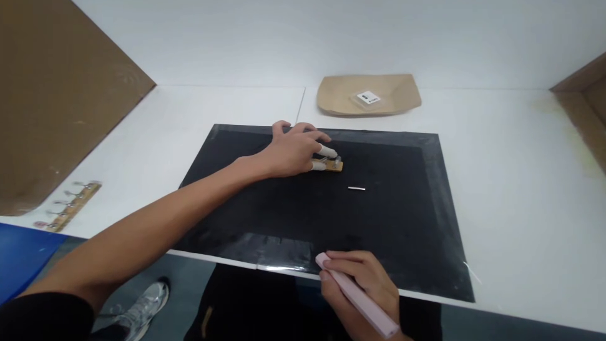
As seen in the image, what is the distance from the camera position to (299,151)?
25.8 cm

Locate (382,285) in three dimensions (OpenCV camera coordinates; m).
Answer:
(0.079, 0.154, 0.209)

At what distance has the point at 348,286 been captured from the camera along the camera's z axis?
215 mm

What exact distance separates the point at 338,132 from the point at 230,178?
0.253 meters

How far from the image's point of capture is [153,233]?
18.5 centimetres

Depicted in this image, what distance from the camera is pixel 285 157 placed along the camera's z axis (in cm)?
24.8

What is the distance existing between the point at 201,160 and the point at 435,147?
0.433 m

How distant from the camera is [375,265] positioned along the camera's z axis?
9.01 inches

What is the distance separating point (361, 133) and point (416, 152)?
103 millimetres

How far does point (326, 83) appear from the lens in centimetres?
41.7

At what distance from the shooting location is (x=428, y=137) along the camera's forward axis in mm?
377

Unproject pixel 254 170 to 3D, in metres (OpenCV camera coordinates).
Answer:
(-0.059, -0.001, 0.232)

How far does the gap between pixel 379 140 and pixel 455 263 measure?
0.857ft

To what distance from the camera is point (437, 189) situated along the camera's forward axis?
0.327 m

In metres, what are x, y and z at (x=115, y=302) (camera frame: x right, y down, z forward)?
(-0.775, 0.717, 0.757)

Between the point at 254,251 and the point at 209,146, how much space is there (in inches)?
10.69

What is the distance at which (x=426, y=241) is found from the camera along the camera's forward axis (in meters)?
0.288
